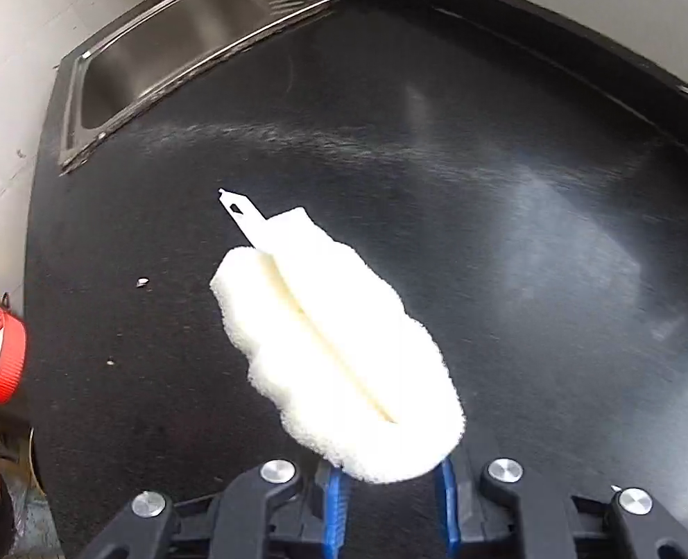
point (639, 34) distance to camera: 20.7 centimeters
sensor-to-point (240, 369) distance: 22.1 centimeters
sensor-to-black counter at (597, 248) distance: 19.9 centimeters
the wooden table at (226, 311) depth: Not in the image
